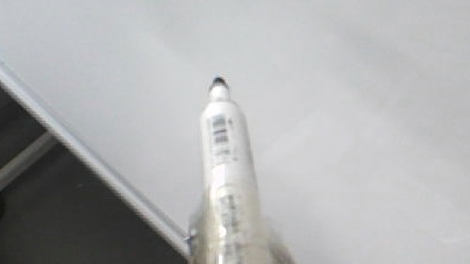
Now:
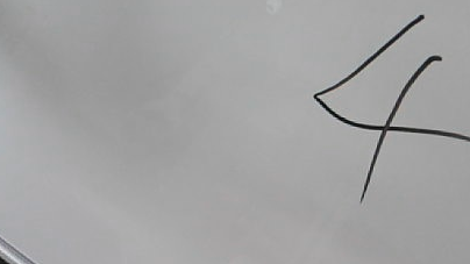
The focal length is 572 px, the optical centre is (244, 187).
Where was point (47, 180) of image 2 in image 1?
[85, 41]
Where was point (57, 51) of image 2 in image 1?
out of view
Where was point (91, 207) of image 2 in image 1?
[132, 77]
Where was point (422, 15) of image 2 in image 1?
out of view
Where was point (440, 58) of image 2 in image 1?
out of view
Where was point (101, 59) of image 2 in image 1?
out of view
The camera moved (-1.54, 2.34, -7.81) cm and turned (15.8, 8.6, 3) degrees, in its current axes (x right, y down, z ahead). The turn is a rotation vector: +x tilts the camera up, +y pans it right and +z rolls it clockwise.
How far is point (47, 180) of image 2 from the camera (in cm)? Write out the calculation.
Match in image 1: (85, 41)
Lens distortion: small
With the camera's turn undone = (85, 41) rotated by (-15.8, -8.6, -3) degrees = (-10, 209)
Shift in x = -10 - 47 = -57 px
Pixels from centre = -10 - 244 = -254 px
Depth = (focal length * move right - pixels from centre * move ahead) / shift = (572 * (-1.54) - (-254) * (-7.81)) / (-57) = (-880.88 - 1983.74) / (-57) = -2864.62 / (-57) = 50.3 cm
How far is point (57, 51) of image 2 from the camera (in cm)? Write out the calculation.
Match in image 1: out of view, so can't triangulate
Depth ≈ 47.6 cm
